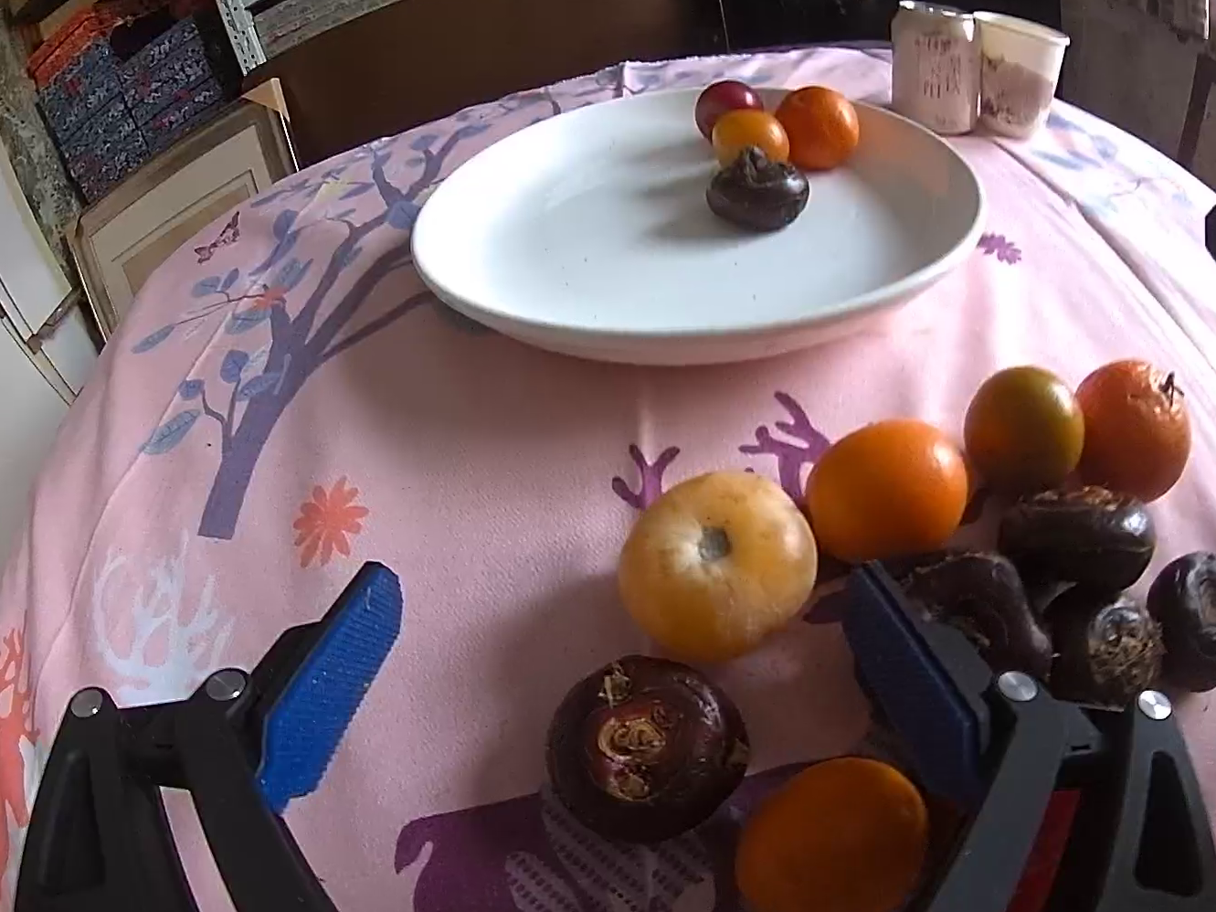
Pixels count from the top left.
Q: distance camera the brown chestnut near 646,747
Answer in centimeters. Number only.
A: 9.5
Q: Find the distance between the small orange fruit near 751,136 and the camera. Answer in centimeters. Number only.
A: 23.9
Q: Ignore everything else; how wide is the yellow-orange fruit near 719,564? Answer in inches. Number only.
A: 1.7
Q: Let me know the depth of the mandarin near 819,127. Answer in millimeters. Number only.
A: 245
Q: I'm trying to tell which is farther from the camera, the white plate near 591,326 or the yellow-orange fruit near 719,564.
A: white plate
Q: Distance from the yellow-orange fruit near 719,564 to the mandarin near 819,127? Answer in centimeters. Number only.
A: 23.7
